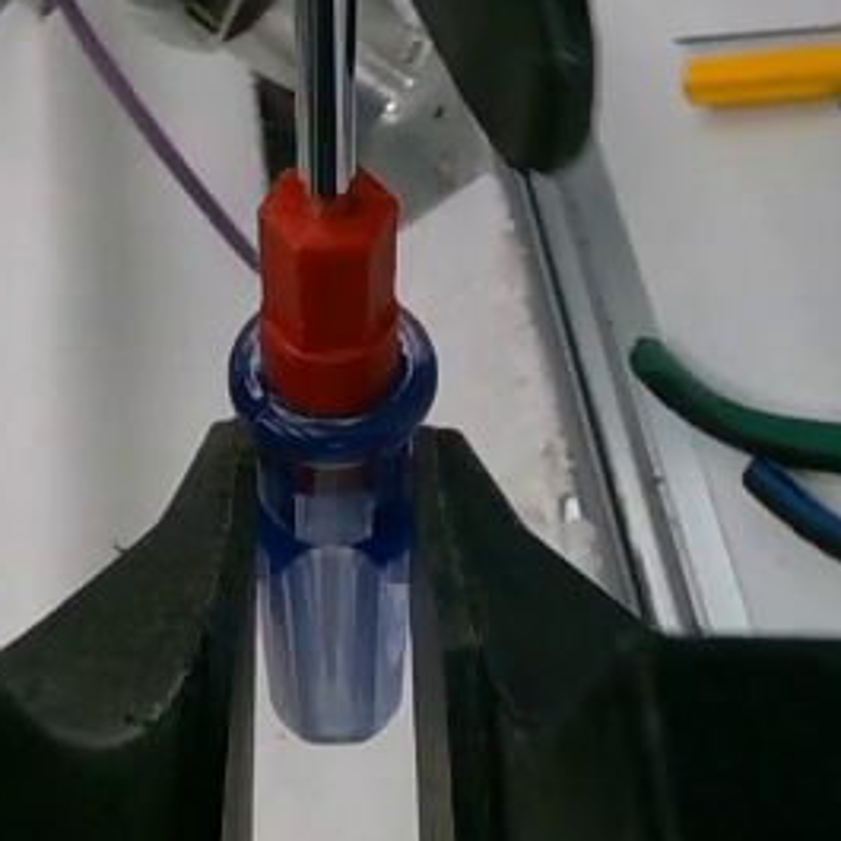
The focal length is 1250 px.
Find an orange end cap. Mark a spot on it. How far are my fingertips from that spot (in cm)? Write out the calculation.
Where the fingertips would meet: pixel (335, 449), depth ≈ 14.9 cm
Orange end cap: pixel (325, 252), depth ≈ 11.3 cm
Ahead = object depth - fingertip depth = 11.3 - 14.9 = -3.6 cm
Right of the fingertips ≈ 0.0 cm
Down from the fingertips ≈ -2.3 cm
Distance = √(ahead² + right² + down²) = √((-3.6)² + 0.0² + (-2.3)²) = 4.3 cm
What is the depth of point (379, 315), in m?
0.120
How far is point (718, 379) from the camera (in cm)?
38.9
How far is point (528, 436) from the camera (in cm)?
42.7
